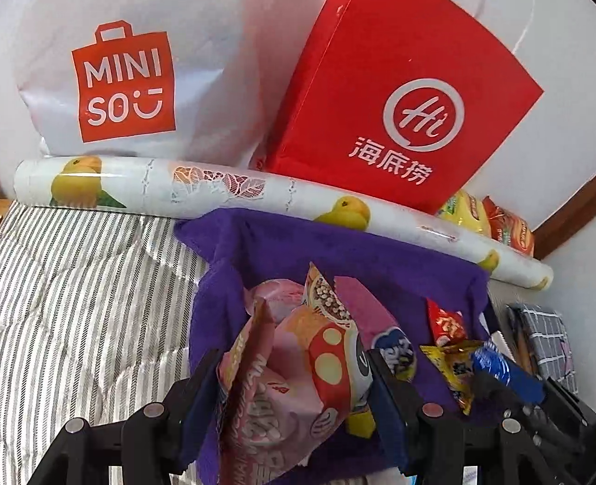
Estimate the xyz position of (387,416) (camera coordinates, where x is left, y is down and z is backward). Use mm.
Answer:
(-30, 55, -76)

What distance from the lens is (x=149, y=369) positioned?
6.53 inches

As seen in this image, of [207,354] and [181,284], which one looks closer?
[207,354]

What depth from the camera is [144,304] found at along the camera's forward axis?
0.637ft

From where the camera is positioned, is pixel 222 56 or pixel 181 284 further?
pixel 181 284

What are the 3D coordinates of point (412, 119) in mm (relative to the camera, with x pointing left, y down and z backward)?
(-109, -121, -242)

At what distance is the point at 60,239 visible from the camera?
7.60 inches

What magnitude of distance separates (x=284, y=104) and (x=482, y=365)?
12.12 inches

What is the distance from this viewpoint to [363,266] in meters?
0.287

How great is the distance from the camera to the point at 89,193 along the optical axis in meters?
0.194

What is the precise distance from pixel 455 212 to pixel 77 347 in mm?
477

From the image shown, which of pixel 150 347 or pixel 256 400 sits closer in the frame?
pixel 256 400

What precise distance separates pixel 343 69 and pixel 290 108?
0.235 feet

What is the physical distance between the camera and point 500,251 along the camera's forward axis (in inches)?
13.68

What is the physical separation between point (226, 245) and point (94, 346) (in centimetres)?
12.7

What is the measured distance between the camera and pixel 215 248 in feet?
0.722

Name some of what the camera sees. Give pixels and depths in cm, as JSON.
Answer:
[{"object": "pink pack", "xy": [367, 312], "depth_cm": 17.1}, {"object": "red pack", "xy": [446, 326], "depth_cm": 25.7}, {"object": "purple cloth", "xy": [298, 247], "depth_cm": 26.3}, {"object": "printed roll", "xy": [251, 191], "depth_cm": 23.2}, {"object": "red paper bag", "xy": [395, 98], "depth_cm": 22.5}, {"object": "yellow pack", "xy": [451, 368], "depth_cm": 22.4}]

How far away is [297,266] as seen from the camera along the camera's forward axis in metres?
0.261
